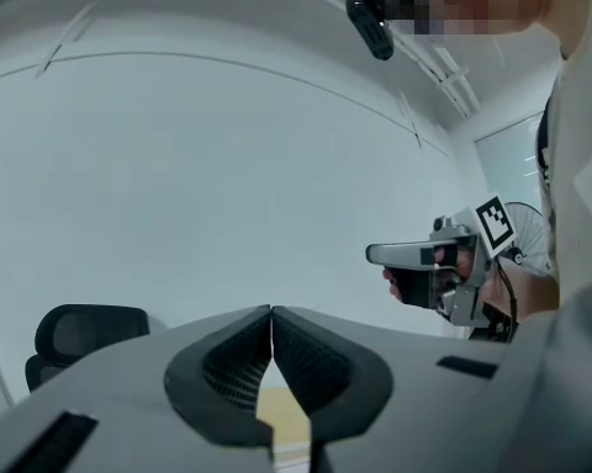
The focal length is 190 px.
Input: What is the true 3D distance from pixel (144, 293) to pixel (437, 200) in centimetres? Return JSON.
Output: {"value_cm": 185.7}
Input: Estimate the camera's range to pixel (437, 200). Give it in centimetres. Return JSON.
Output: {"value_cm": 132.0}
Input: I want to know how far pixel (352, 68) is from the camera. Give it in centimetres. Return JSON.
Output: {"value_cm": 104.6}
